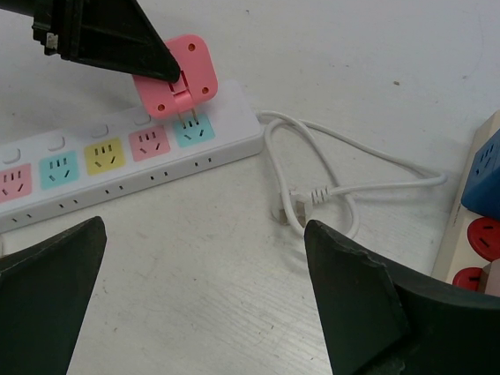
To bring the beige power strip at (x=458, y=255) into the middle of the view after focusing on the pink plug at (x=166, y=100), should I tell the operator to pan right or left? right
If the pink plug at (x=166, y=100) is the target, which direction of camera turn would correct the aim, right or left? left
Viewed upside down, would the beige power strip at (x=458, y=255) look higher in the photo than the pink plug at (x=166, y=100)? yes
